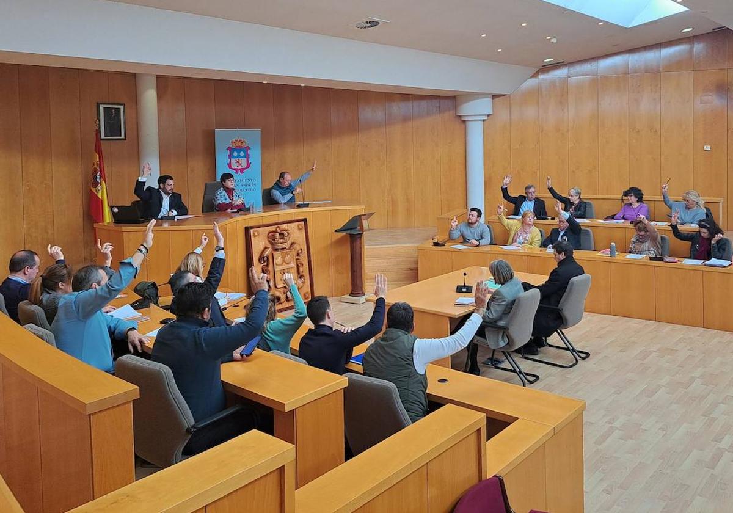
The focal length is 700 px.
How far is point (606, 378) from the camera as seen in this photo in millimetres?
6254

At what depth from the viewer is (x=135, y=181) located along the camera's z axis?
11.0m

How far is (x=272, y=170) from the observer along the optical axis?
1277 centimetres

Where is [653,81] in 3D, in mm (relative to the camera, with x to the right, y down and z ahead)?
(5281, -3215, 12773)

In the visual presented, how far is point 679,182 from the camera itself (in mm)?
12695

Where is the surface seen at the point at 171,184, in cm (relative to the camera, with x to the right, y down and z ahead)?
(-236, -87, 842)

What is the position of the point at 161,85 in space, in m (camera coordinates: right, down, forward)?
(-3.32, -2.78, 11.27)

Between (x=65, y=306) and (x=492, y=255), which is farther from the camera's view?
(x=492, y=255)

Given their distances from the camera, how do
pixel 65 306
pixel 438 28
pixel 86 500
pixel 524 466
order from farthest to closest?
pixel 438 28, pixel 65 306, pixel 524 466, pixel 86 500

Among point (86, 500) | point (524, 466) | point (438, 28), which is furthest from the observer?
point (438, 28)

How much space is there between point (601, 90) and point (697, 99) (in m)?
1.70

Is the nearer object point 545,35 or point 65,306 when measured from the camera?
point 65,306

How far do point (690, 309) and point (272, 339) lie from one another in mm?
5349

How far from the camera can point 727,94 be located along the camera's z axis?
12.2m

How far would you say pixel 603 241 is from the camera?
9438 mm

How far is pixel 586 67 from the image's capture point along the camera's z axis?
13.4 meters

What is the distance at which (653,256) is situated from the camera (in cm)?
821

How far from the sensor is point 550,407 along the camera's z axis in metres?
3.67

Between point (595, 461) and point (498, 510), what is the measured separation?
85.6 inches

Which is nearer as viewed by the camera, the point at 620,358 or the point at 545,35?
the point at 620,358

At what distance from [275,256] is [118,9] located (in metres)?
3.29

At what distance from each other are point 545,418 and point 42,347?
2.38 m

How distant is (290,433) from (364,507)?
87 cm
